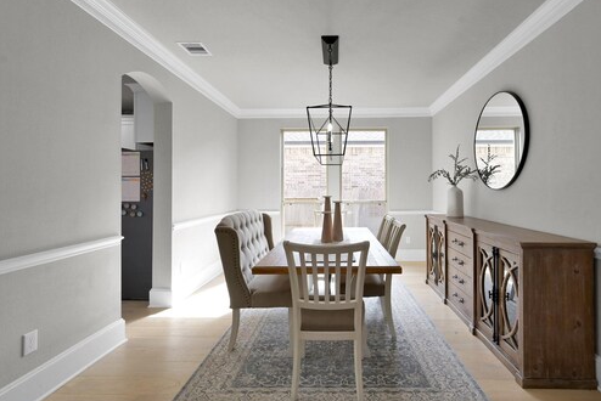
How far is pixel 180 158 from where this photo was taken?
4.20m

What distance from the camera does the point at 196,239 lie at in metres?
4.65

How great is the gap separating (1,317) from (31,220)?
1.66 ft

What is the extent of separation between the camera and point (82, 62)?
2.69 m

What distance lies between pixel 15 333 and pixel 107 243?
0.88 m

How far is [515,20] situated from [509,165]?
1186mm

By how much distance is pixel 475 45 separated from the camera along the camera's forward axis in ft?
11.2

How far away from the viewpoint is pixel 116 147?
10.2ft

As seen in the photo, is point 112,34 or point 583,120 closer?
point 583,120

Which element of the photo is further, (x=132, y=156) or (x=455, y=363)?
(x=132, y=156)

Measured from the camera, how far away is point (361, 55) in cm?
371

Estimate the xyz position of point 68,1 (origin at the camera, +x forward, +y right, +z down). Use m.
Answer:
(2.56, -1.44, -1.25)

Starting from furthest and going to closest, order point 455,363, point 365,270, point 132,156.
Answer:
1. point 132,156
2. point 455,363
3. point 365,270

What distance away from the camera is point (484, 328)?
2938 millimetres

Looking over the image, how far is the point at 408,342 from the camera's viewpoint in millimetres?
2969

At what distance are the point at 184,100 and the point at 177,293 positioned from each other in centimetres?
202

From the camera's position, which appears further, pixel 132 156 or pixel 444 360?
pixel 132 156

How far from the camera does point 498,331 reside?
8.81 feet

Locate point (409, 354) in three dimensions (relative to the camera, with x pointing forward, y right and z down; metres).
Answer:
(2.76, 0.76, 1.07)

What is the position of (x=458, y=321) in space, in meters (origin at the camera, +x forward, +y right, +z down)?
(3.42, 1.38, 1.05)

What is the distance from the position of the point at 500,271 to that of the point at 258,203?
14.1ft

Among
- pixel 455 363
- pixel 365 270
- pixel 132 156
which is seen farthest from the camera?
pixel 132 156

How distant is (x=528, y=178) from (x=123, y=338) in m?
3.39
